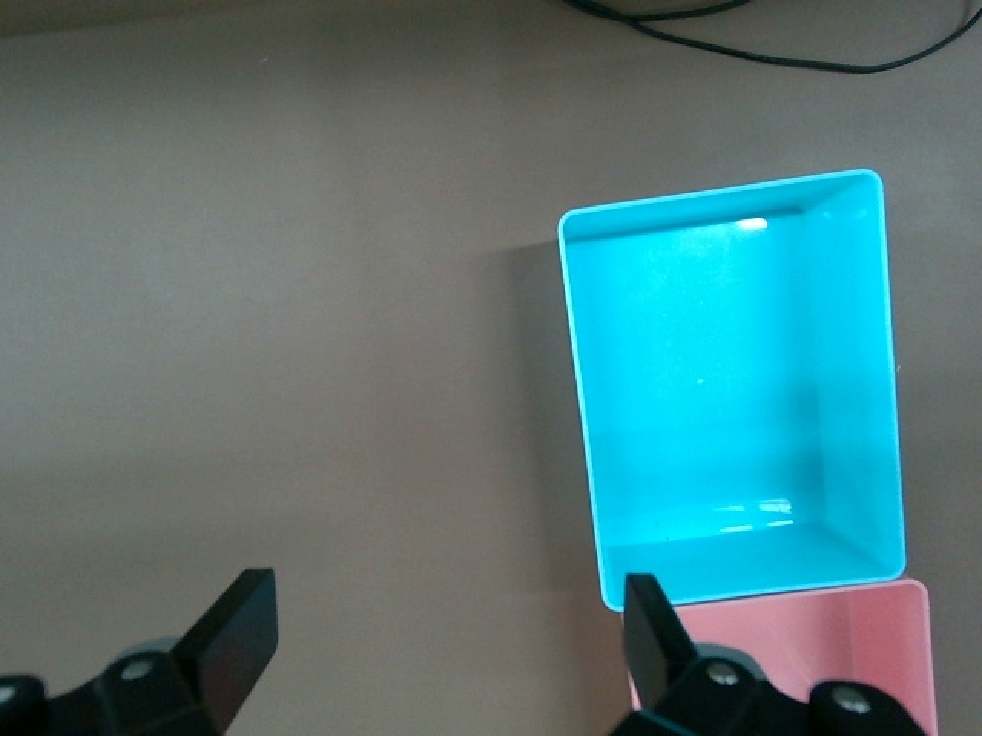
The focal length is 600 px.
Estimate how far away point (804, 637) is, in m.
0.579
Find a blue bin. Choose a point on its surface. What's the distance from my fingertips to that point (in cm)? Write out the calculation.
Where the fingertips would meet: pixel (455, 586), depth ~ 16.4 cm
Blue bin: pixel (728, 307), depth ~ 54.5 cm
Forward = object depth - fingertip depth = 54.5 - 16.4 = 38.1 cm
Right of the fingertips ~ 22.5 cm
Down from the fingertips ~ -11.8 cm
Distance = sqrt(forward**2 + right**2 + down**2) = sqrt(38.1**2 + 22.5**2 + (-11.8)**2) = 45.8 cm
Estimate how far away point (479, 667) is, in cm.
59.0
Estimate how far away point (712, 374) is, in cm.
55.2
